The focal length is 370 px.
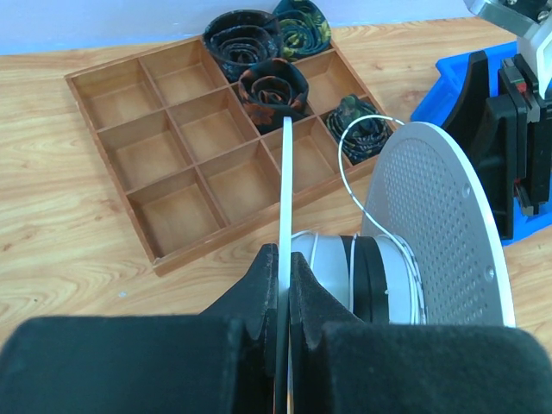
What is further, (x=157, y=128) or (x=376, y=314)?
(x=157, y=128)

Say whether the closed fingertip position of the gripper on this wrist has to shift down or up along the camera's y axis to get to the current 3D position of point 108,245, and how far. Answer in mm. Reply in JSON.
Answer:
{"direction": "down", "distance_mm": 24}

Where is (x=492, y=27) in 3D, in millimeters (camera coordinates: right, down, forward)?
(399, -331, 670)

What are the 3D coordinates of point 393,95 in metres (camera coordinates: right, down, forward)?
(0.183, -0.173, 0.573)

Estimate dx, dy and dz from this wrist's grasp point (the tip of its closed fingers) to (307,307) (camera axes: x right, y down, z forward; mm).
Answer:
(4, 3, -62)

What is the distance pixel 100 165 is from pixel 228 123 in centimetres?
16.8

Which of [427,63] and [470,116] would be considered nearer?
[470,116]

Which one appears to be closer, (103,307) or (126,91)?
(103,307)

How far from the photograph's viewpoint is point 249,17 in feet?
1.59

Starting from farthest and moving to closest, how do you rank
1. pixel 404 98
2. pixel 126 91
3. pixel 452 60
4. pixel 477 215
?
1. pixel 404 98
2. pixel 126 91
3. pixel 452 60
4. pixel 477 215

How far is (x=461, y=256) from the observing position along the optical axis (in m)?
0.12

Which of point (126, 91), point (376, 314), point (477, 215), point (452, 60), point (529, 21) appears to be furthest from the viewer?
point (126, 91)

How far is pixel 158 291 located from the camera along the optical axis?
1.367 feet

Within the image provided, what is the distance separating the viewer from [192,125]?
496 millimetres

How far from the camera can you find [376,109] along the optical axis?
1.625 ft

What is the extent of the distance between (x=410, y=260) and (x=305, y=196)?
283mm

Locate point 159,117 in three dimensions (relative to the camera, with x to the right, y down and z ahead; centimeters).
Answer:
(-14.2, -10.9, 45.9)

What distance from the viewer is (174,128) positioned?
1.506 feet

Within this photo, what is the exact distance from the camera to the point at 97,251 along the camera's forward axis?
16.65 inches

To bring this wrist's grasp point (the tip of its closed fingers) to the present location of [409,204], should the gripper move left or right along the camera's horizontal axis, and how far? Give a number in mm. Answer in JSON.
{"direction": "right", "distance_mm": 58}

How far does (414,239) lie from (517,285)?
1.389ft

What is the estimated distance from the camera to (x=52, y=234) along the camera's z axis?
423 mm

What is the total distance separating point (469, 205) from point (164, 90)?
0.47 metres

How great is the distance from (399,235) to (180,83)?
431mm

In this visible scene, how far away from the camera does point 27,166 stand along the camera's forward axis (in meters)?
0.45

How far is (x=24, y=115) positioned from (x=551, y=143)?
550mm

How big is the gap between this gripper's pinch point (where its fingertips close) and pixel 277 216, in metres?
0.31
